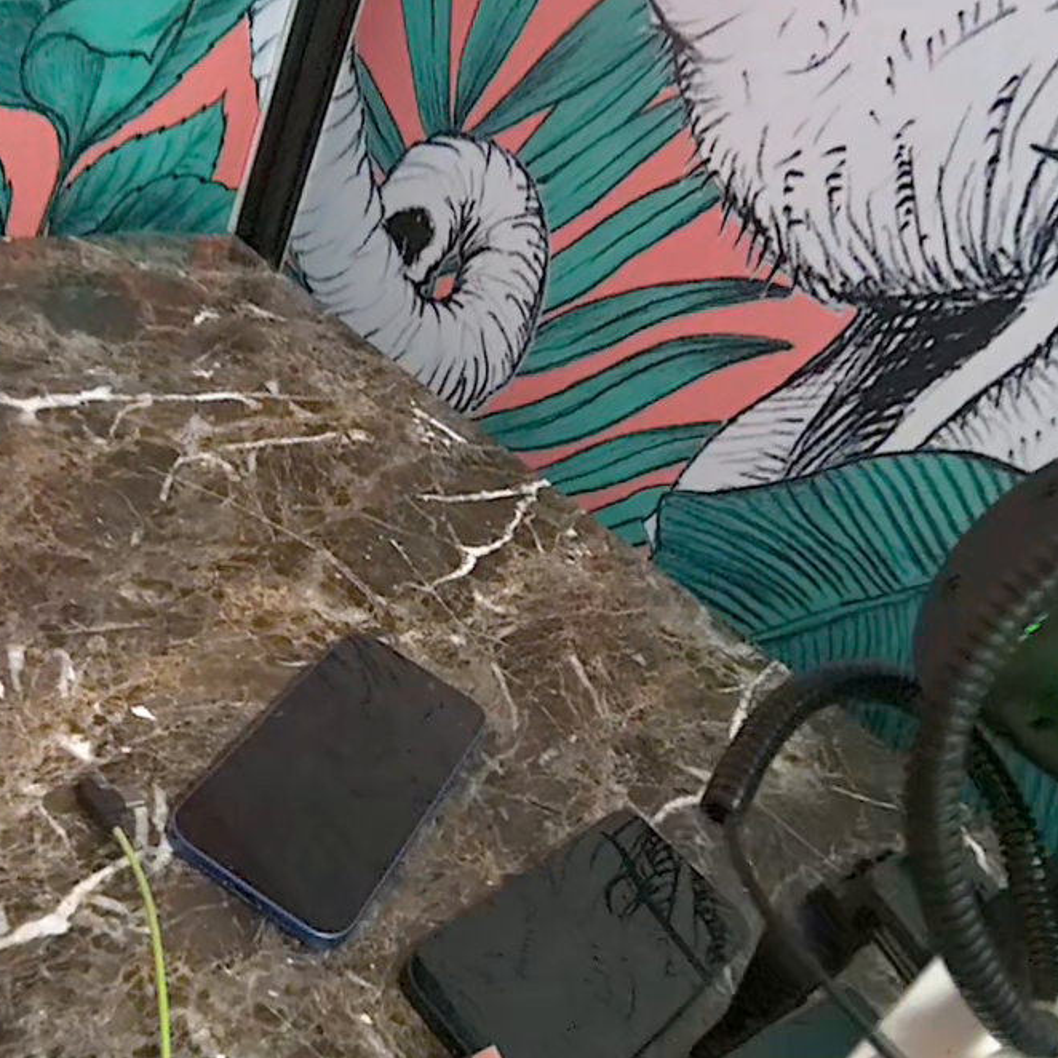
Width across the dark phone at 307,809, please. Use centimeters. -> 7.2 centimetres
